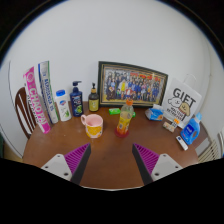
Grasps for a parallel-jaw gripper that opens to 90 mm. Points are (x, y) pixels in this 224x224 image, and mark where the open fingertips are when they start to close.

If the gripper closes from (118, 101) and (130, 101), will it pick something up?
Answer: No

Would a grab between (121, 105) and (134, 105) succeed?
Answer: Yes

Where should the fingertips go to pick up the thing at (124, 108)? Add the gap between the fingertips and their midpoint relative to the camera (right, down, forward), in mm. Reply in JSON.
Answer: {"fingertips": [[121, 104], [135, 108]], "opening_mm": 68, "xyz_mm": [71, -24, 389]}

